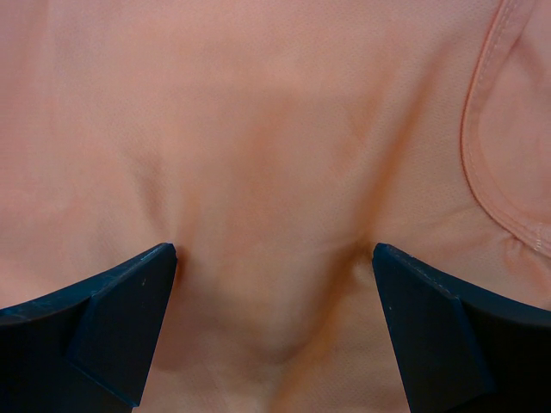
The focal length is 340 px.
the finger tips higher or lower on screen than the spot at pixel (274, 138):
lower
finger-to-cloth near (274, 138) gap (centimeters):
5.0
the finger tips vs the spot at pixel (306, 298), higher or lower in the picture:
higher
